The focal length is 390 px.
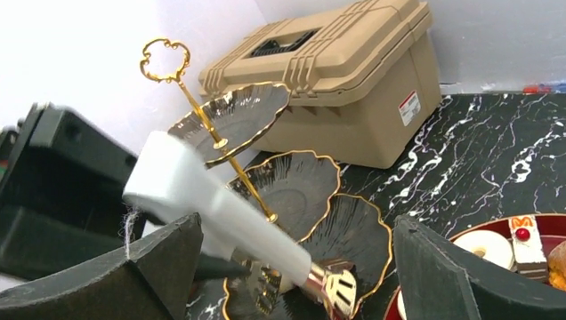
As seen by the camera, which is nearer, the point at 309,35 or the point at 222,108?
the point at 222,108

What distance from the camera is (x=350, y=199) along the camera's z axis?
55.6 centimetres

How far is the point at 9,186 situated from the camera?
174mm

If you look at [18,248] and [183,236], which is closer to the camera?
[183,236]

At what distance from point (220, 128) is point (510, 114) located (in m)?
0.455

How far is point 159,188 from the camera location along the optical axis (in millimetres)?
145

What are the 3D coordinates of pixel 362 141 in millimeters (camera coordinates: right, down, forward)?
(127, -29, 604)

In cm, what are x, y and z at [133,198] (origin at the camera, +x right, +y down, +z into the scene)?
(-5.7, 1.5, 15.2)

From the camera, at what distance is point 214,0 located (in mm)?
873

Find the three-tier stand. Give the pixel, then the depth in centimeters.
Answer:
(292, 188), 49.6 centimeters

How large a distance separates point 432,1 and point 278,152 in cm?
42.3

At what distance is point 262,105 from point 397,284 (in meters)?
0.265

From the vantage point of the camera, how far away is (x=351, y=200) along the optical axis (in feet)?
1.812

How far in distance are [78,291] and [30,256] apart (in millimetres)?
110

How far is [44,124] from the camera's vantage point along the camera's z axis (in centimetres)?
18.7

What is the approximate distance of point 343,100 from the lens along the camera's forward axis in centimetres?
53.2

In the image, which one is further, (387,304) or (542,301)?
(387,304)

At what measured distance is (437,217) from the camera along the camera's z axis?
0.501 m
